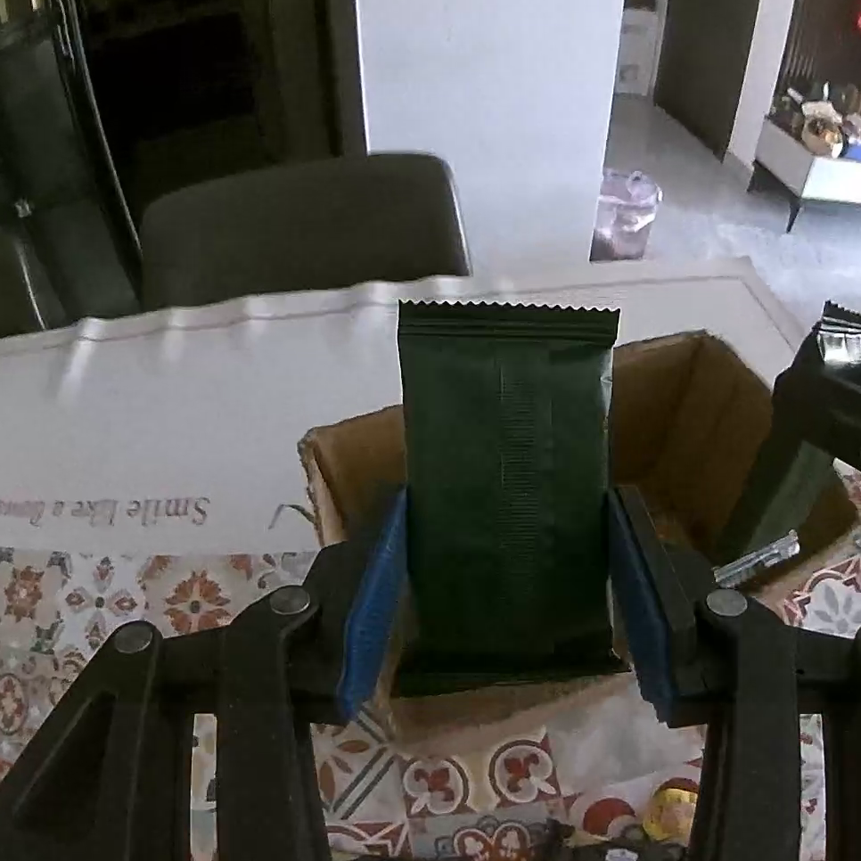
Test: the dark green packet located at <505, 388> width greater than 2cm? Yes
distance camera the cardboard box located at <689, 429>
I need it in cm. 35cm
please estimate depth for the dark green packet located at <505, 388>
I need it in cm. 11cm
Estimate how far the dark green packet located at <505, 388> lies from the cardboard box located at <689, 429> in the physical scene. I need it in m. 0.27m
